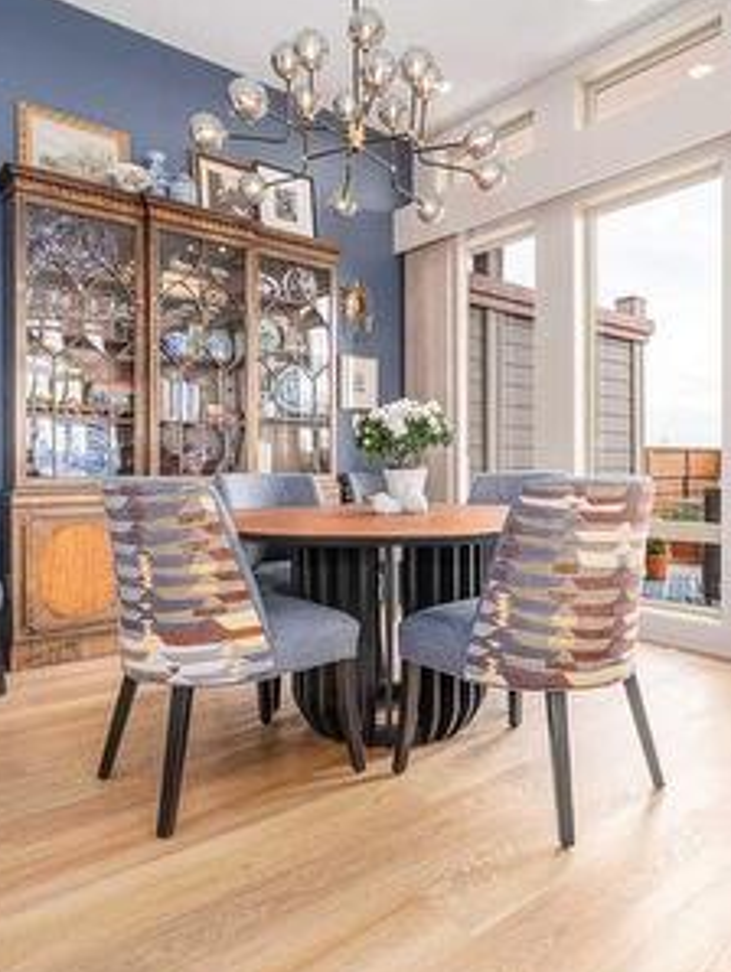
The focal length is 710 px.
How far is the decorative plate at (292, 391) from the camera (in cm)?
428.9
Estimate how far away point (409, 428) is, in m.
2.47
